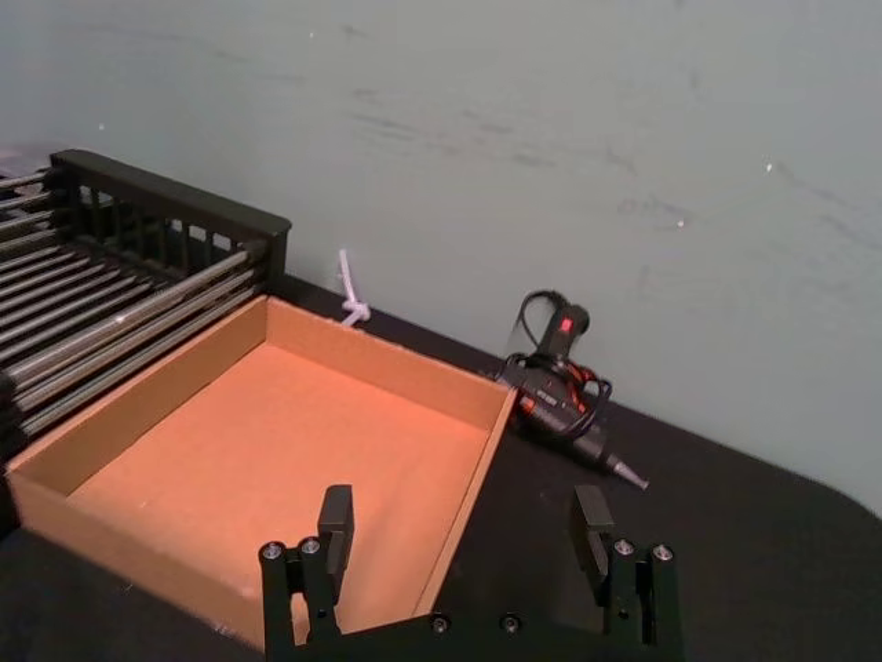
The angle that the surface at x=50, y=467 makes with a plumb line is 1 deg.
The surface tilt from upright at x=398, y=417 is 90 deg.
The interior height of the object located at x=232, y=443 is 1.5 inches.
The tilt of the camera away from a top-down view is 59 deg.
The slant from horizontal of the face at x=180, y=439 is 1 deg.
